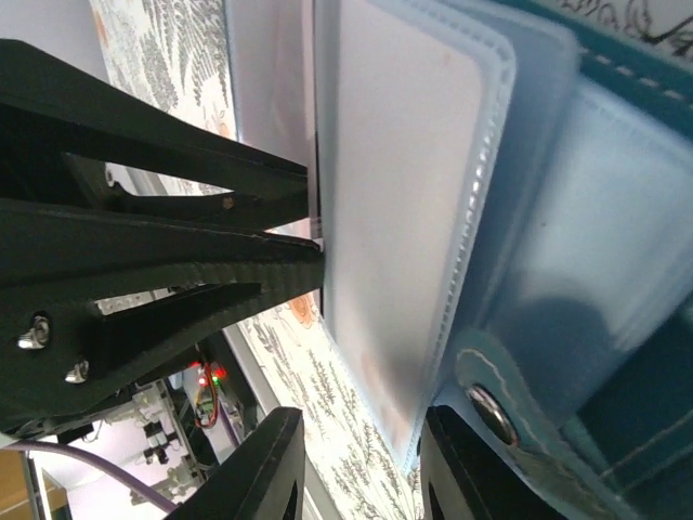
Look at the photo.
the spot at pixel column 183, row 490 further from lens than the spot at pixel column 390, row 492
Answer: yep
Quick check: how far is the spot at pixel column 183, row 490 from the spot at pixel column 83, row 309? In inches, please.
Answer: 124.2
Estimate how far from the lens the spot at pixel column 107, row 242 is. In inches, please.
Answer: 3.5
